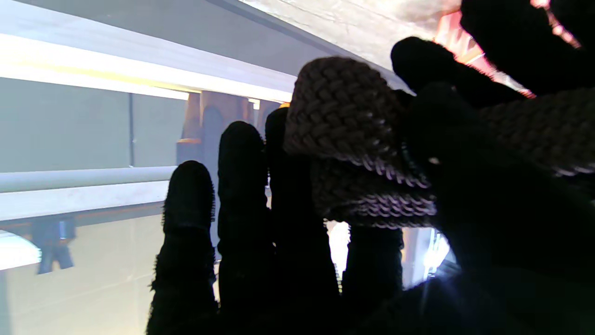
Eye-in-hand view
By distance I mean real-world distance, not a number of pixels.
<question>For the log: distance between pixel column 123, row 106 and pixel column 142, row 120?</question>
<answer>Roughly 2.3 cm.</answer>
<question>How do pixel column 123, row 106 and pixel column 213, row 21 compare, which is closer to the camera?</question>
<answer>Pixel column 123, row 106.</answer>
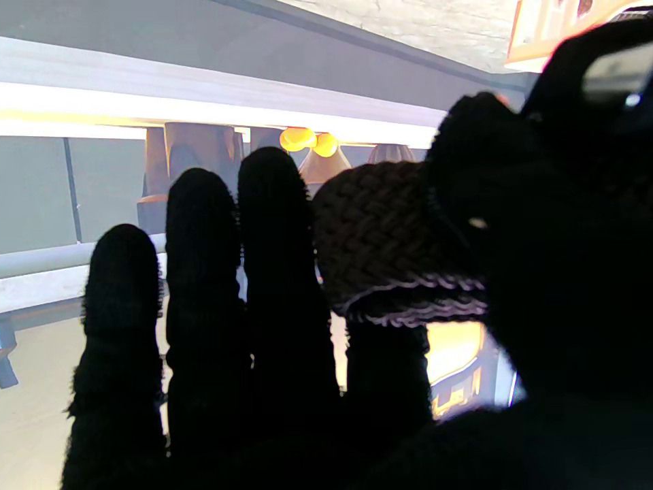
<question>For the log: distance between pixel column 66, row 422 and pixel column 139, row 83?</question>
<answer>Roughly 30.2 cm.</answer>
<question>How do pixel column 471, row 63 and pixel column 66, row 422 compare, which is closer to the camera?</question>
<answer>Pixel column 66, row 422.</answer>
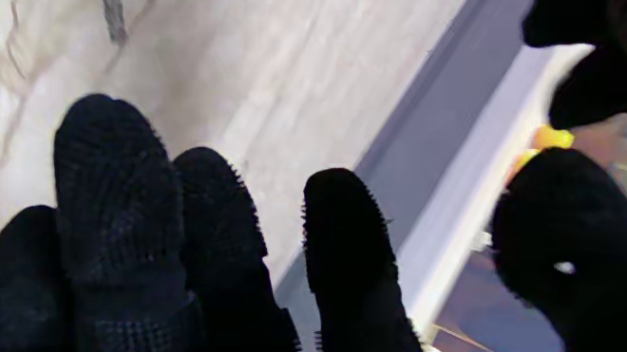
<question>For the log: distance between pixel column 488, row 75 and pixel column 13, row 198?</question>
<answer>Roughly 49.5 cm.</answer>
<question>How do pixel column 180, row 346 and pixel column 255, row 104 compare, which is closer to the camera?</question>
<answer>Pixel column 180, row 346.</answer>
